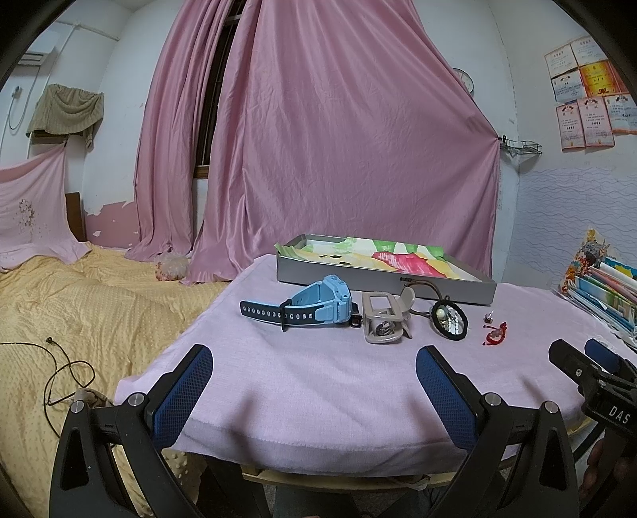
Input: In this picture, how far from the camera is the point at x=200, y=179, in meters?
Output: Approximately 1.277 m.
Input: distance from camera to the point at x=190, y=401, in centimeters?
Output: Approximately 8.1 cm.
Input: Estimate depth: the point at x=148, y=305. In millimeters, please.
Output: Approximately 717 mm.
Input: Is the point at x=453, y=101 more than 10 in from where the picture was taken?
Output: Yes.
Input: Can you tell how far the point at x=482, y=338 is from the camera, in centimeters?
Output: Approximately 23.0 cm.
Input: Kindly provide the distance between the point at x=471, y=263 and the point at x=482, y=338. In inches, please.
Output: Approximately 45.5 in.
